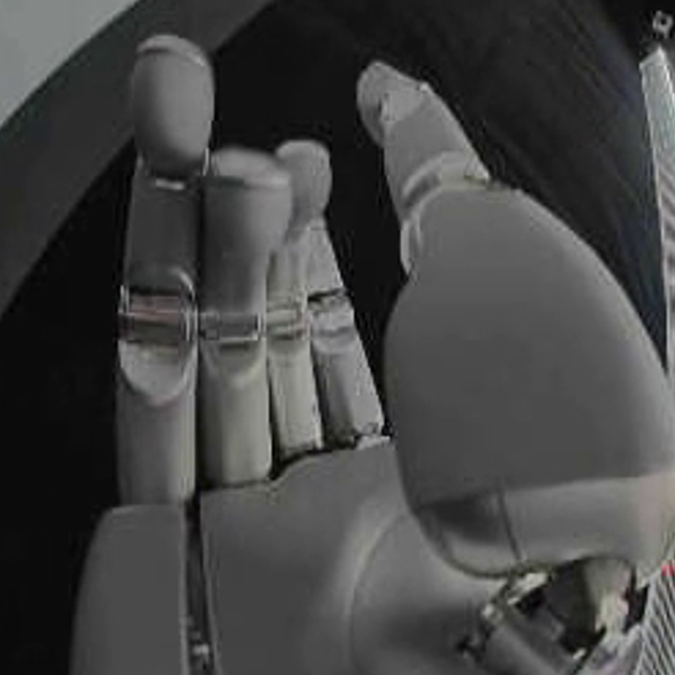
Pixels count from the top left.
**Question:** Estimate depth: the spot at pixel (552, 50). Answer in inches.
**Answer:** 44.3 in

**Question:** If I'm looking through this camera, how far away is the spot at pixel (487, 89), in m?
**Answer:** 0.866 m

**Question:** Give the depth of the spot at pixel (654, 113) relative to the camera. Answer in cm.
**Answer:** 159.4 cm

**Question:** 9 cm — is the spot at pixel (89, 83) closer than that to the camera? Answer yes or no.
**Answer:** No

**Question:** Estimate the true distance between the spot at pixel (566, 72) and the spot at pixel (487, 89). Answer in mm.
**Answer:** 653 mm

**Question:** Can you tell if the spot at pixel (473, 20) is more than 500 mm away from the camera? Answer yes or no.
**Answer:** Yes

